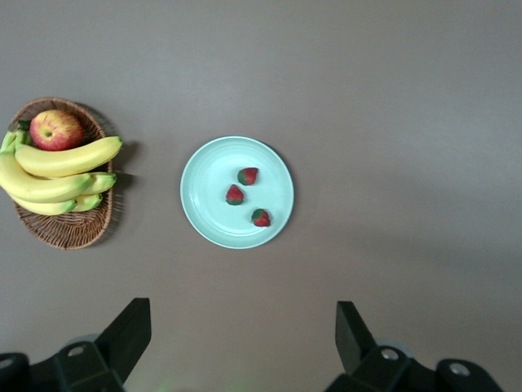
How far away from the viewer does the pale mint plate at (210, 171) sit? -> 566 mm.
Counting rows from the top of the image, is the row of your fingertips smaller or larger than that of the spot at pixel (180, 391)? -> Smaller.
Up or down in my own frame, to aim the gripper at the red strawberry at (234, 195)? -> Up.
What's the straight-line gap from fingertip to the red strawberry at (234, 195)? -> 387 mm.
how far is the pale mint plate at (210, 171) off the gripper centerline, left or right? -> 85 mm to the left.
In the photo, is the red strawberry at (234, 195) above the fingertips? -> Yes.
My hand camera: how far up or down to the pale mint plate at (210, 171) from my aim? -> 77 mm up.
